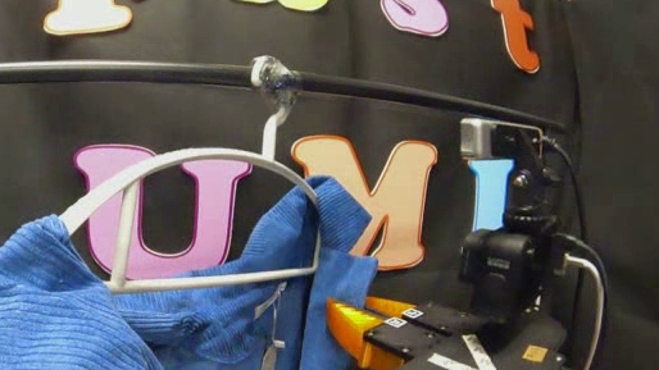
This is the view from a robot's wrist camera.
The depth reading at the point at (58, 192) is fifty-nine centimetres.
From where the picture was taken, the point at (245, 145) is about seventy-two centimetres away.
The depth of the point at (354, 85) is thirty-four centimetres.
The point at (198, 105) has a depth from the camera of sixty-eight centimetres.
